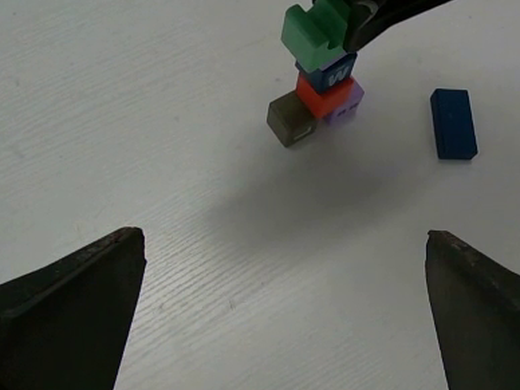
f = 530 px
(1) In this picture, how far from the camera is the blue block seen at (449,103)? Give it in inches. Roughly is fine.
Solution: Close to 17 in.
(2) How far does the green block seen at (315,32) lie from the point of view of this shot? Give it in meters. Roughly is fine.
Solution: 0.31 m.
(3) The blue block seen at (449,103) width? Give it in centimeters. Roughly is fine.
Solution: 3 cm
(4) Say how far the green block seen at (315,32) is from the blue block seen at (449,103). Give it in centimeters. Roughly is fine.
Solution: roughly 18 cm
